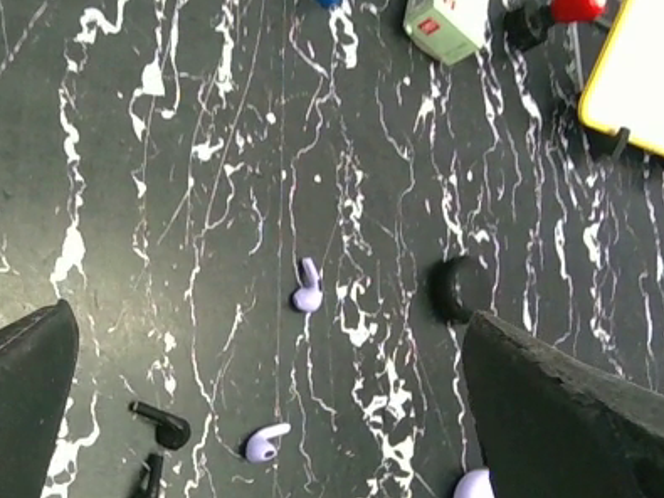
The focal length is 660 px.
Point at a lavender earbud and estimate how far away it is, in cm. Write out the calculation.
Pixel: (261, 448)
Edges: (254, 461), (274, 424)
Size in pixels = sqrt((274 - 254)^2 + (461 - 424)^2) = 42 px
Real size: about 2.4 cm
Distance from the camera = focal length * real size / size in pixels = 660 * 2.4 / 42 = 37.7 cm
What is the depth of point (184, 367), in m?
0.349
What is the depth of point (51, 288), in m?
0.316
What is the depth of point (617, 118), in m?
0.598
